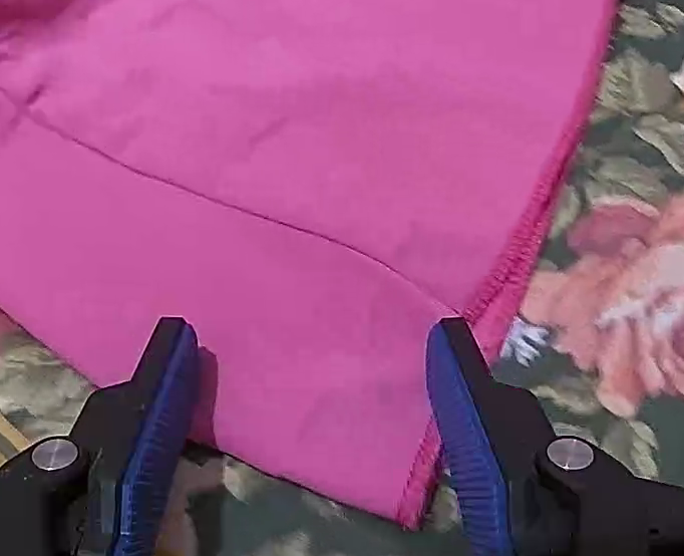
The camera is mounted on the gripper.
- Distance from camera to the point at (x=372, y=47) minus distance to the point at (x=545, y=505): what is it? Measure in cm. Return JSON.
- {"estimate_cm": 8.4}
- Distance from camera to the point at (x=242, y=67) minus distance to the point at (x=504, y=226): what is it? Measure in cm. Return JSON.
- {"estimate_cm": 2.2}
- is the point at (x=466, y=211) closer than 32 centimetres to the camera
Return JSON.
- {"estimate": true}
